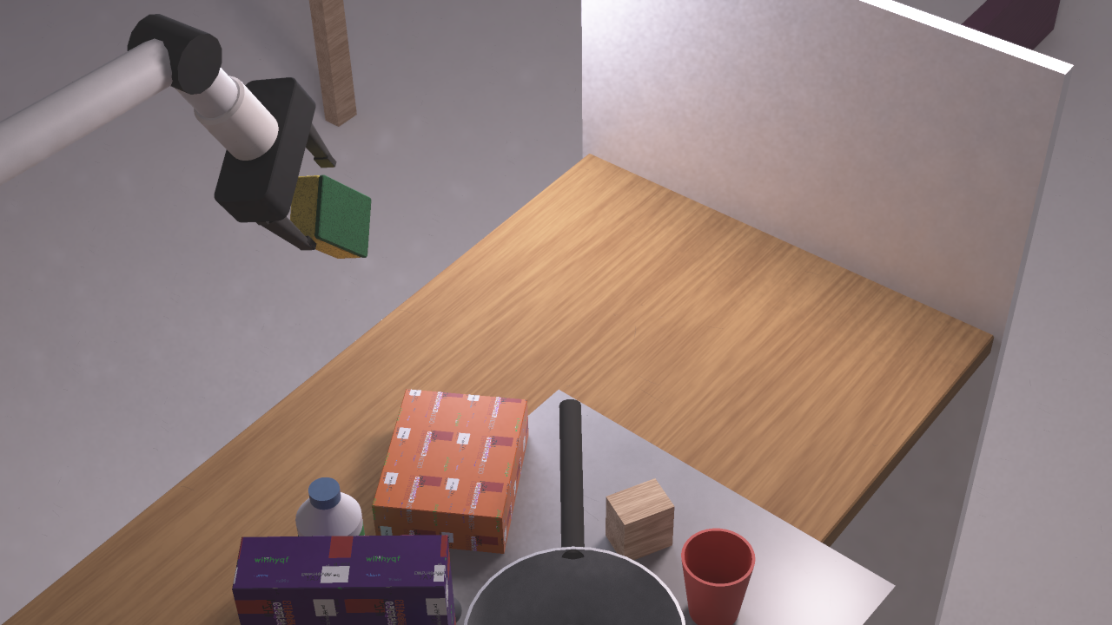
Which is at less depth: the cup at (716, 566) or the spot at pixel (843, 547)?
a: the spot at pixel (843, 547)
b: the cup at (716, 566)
b

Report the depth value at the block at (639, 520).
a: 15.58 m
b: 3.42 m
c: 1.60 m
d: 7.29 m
c

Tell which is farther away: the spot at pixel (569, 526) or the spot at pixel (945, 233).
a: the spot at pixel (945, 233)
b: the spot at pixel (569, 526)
a

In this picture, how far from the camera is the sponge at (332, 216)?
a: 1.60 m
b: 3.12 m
a

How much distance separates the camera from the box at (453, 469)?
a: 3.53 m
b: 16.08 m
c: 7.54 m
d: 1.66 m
d

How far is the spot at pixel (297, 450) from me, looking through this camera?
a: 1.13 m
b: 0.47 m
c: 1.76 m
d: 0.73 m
c

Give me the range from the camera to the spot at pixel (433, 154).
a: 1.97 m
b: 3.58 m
b

